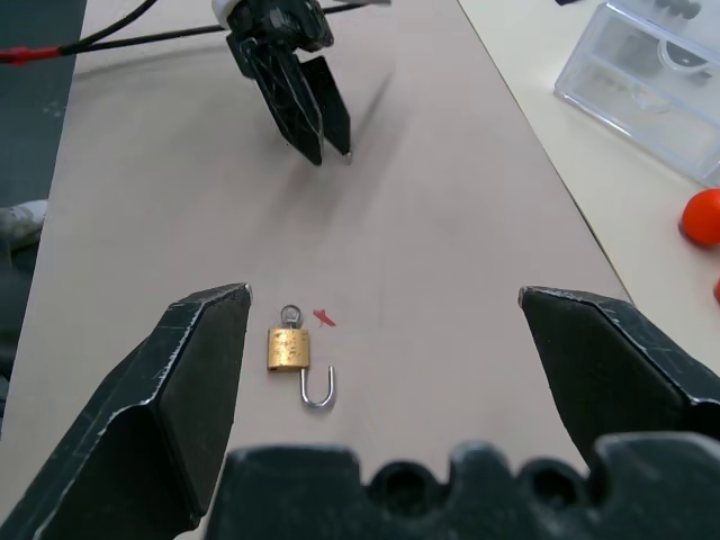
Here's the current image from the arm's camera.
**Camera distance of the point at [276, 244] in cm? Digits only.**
29.2

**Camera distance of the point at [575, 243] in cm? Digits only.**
33.1

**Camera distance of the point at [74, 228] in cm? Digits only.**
27.9

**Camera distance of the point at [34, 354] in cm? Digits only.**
23.5

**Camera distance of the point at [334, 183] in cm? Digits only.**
32.7

